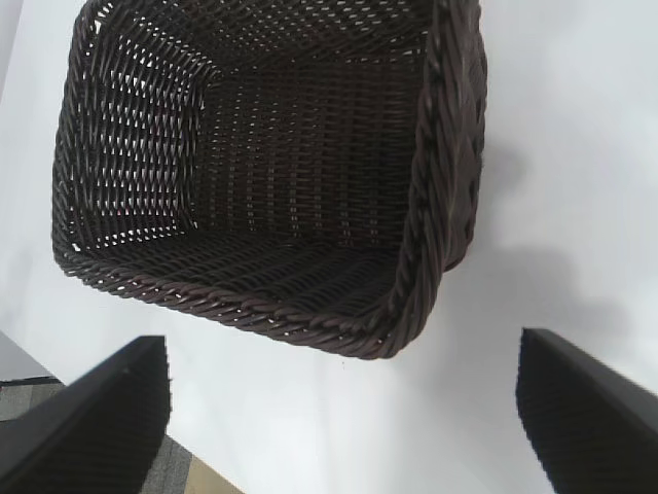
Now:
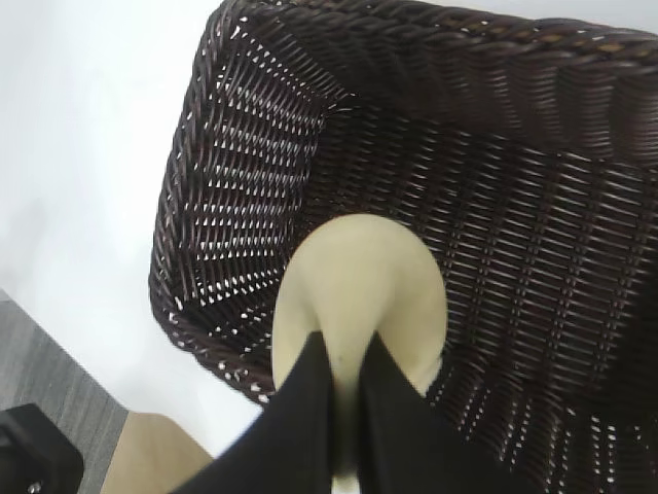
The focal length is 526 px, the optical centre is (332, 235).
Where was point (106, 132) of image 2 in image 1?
hidden
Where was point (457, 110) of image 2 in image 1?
[269, 48]
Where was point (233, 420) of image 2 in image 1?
hidden
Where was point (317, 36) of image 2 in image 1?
[144, 10]
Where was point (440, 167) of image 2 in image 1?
[282, 105]
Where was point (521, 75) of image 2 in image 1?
out of view
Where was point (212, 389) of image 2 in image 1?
hidden
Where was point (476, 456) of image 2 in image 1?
on the gripper
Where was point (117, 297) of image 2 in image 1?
[72, 295]
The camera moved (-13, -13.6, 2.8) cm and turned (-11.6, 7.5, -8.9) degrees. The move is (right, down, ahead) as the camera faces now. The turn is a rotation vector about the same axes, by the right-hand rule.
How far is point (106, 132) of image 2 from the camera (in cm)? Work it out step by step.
Match in image 1: hidden, so can't triangulate
Estimated depth ≈ 45.7 cm
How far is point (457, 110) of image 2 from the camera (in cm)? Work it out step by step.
Match in image 1: (269, 48)
Lens distortion: small
Corrected for the turn = (269, 48) rotated by (11.6, -7.5, 8.9) degrees = (230, -104)
Parallax in x = 230 − 457 = -227 px
Pixels from centre = 230 − 332 = -102 px
Depth = (focal length × move right − pixels from centre × move ahead) / parallax = (526 × (-13) − (-102) × 2.8) / (-227) = (-6838 − (-285.6)) / (-227) = -6552.4 / (-227) = 28.9 cm
